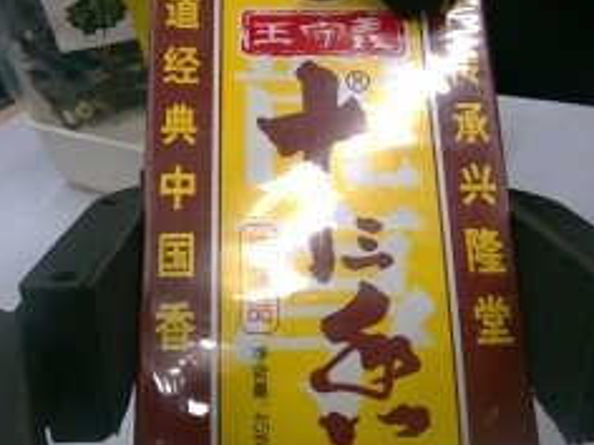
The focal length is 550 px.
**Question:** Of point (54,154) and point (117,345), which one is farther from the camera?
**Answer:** Point (54,154) is more distant.

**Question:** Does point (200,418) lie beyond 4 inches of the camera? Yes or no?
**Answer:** no

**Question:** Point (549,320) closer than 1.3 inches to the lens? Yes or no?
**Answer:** no

